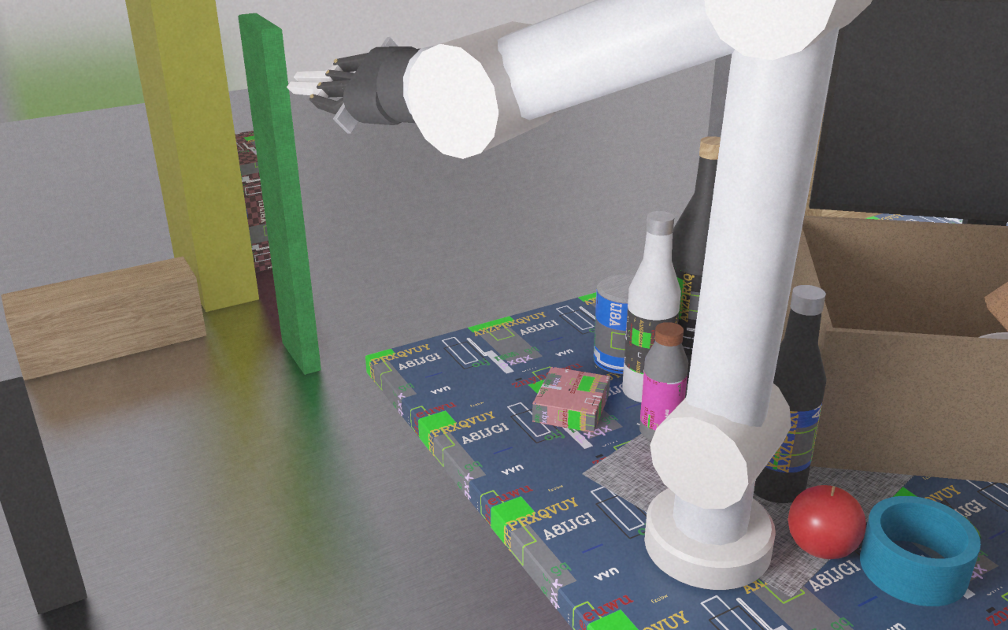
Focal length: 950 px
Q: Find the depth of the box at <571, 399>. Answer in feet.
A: 3.6 ft
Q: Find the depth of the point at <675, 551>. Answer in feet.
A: 2.9 ft
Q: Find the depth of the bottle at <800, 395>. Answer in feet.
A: 3.0 ft
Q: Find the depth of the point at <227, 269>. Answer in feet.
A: 9.6 ft
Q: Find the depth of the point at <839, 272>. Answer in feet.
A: 4.1 ft
